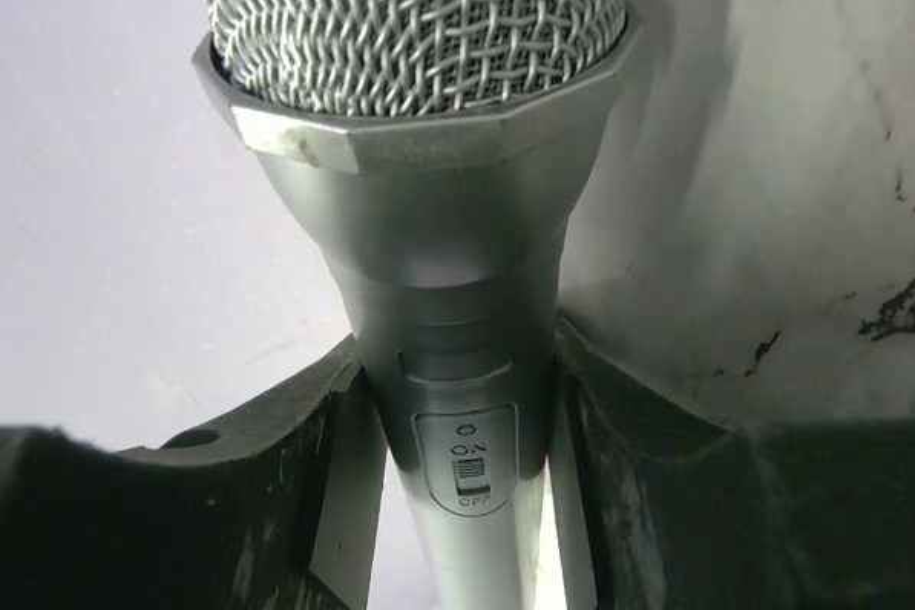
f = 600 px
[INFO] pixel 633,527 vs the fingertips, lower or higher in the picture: lower
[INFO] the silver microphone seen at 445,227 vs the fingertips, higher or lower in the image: higher
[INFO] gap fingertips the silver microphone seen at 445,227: 8.2 centimeters
